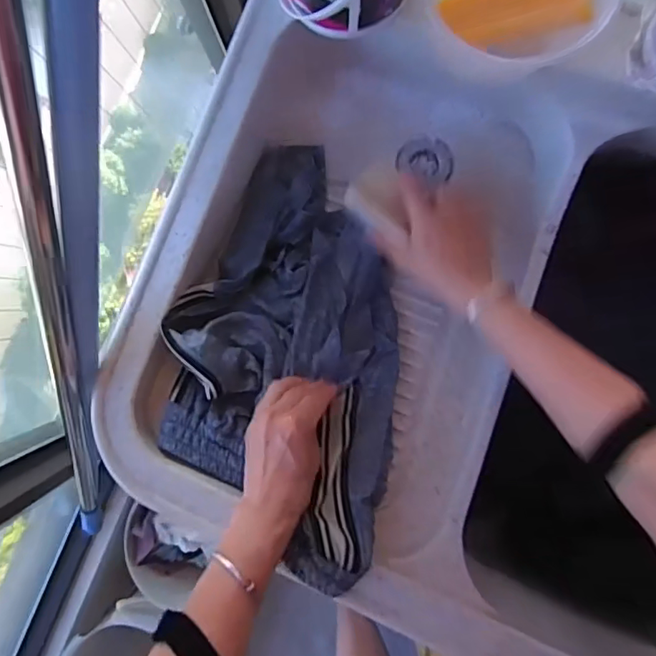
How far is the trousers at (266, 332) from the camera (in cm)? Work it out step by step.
Endpoints: (313, 145), (302, 582)
True size ≈ 44.2 cm
Size in the image = √((313 − 302)² + (582 − 145)²) = 437 px
Focal length ≈ 520 px
Depth = focal length × true size ÷ size in the image = 520 × 44.2 ÷ 437 = 52.6 cm
